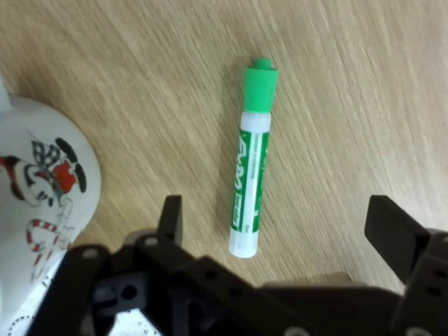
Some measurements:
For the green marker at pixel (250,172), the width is 1.6 centimeters.
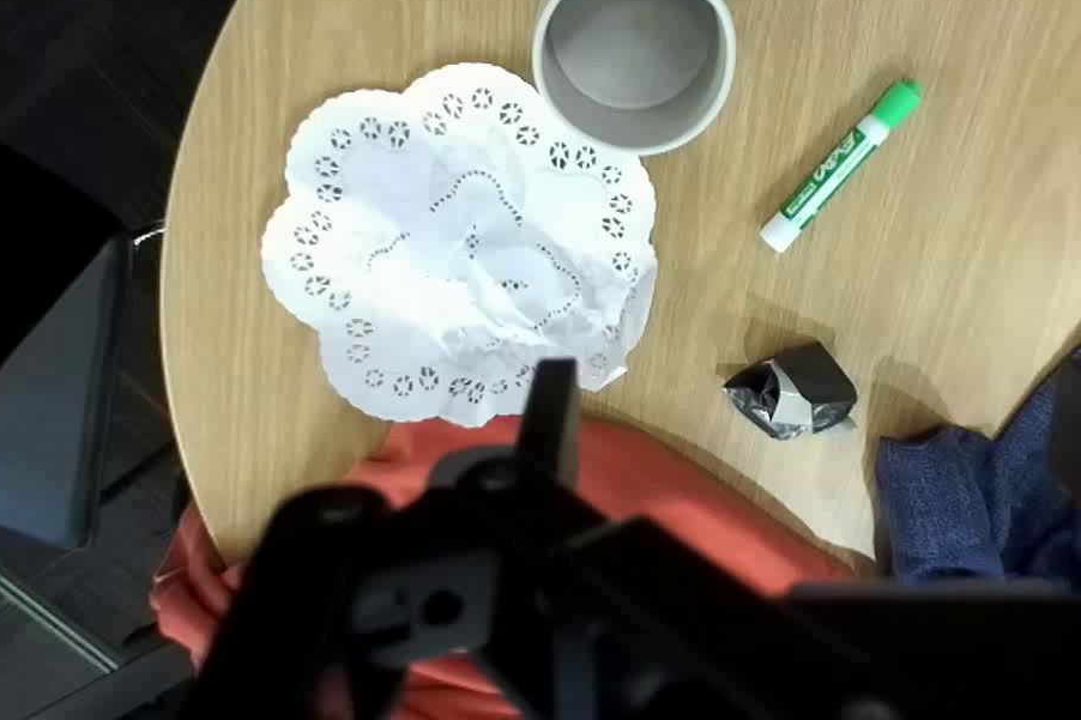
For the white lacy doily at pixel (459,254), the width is 23.5 centimeters.
